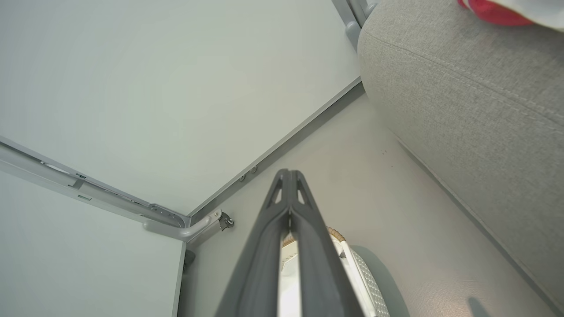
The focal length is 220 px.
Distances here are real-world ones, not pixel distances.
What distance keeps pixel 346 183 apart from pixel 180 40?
0.578m

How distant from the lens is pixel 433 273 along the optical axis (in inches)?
15.16

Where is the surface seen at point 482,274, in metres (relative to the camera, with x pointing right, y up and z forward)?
(0.331, -0.194, 0.341)

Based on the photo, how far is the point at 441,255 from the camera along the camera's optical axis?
1.282ft

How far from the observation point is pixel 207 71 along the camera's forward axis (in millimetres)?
603

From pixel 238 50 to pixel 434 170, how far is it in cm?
53.6

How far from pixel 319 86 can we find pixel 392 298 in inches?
22.84

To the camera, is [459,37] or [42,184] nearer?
[459,37]

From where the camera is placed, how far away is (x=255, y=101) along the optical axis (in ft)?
2.241

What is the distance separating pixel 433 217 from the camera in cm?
43.1

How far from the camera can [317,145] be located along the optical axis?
766 millimetres

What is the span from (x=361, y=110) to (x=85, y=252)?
0.924 m

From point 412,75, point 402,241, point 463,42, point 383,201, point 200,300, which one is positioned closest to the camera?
point 463,42

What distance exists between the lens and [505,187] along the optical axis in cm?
18.4

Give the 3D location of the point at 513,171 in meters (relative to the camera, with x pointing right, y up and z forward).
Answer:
(0.191, -0.012, 0.171)

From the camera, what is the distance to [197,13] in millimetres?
516

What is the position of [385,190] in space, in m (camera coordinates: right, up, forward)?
(0.252, -0.080, 0.524)

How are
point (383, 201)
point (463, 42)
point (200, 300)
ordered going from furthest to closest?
1. point (200, 300)
2. point (383, 201)
3. point (463, 42)

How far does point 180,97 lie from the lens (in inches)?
24.93

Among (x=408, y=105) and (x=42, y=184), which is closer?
(x=408, y=105)

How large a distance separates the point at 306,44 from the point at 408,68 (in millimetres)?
412

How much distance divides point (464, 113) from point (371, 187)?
0.375 m

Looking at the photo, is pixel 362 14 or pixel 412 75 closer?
pixel 412 75
